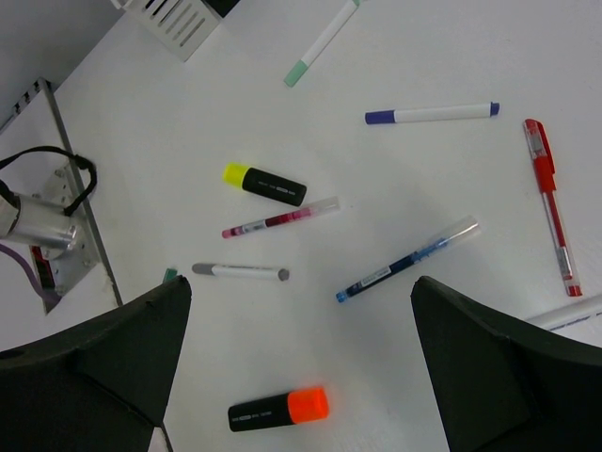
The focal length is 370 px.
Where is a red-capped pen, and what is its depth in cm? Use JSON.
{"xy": [540, 150], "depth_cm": 30.2}
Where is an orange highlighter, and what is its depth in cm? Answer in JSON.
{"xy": [306, 405], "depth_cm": 33.0}
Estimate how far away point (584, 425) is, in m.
0.06
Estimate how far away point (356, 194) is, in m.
0.37
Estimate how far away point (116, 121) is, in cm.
56.5
